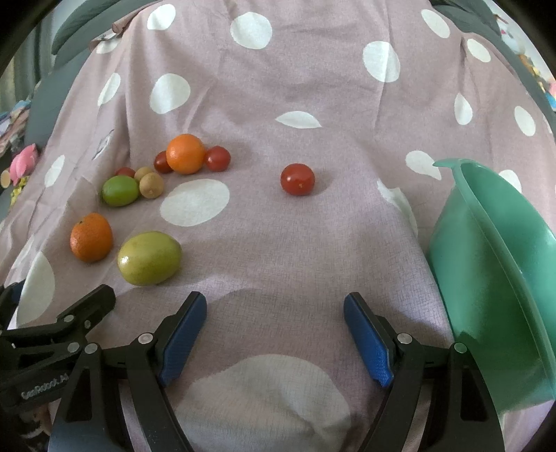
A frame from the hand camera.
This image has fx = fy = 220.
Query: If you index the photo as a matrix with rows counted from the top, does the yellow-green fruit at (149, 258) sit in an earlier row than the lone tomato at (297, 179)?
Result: no
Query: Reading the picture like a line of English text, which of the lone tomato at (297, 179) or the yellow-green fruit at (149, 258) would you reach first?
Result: the yellow-green fruit
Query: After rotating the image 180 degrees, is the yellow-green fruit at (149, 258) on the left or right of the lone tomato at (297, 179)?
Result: right
